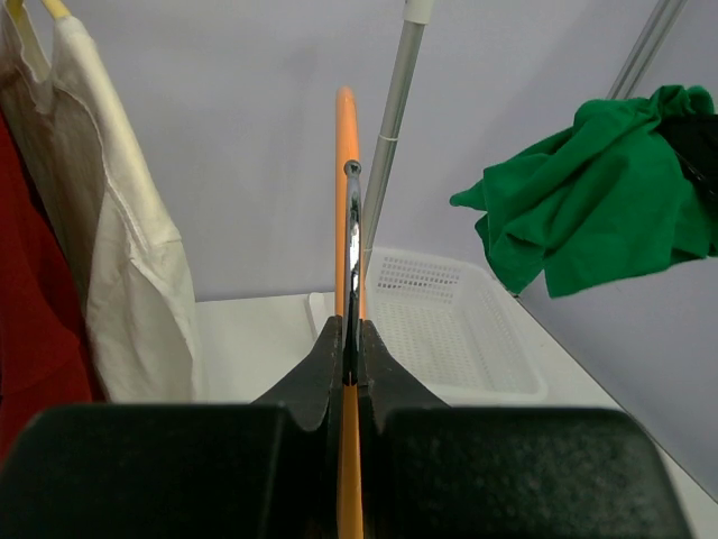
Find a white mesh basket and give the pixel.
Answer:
(449, 326)

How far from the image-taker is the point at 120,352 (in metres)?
0.267

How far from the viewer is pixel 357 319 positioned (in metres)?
0.140

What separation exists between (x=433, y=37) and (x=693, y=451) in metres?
0.838

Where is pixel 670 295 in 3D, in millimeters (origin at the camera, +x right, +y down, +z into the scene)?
(570, 41, 797)

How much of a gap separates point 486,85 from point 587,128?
0.443 metres

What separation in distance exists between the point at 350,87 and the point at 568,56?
16.31 inches

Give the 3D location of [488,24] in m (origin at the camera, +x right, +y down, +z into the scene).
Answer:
(0.197, -0.384, 0.668)

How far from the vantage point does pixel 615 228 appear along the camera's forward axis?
32.9 cm

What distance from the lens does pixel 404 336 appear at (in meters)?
0.814

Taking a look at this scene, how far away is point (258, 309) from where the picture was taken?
2.575ft

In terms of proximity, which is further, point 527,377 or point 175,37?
point 527,377

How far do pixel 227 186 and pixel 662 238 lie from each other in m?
0.556

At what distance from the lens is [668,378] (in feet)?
2.638

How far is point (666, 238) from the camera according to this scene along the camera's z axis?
0.310 metres

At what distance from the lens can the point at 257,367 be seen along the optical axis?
26.66 inches

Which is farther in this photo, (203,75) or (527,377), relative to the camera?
(527,377)

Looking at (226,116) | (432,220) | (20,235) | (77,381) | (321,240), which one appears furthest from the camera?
(432,220)
